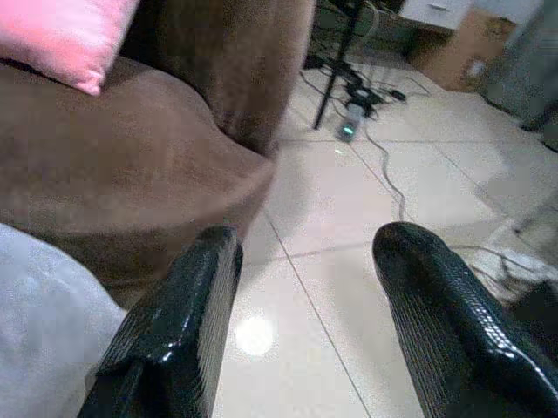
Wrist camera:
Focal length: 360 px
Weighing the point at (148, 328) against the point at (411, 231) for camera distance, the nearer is the point at (148, 328).
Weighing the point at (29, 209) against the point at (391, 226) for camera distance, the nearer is the point at (391, 226).
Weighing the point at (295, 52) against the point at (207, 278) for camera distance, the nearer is the point at (207, 278).
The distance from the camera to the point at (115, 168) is 0.532 m.
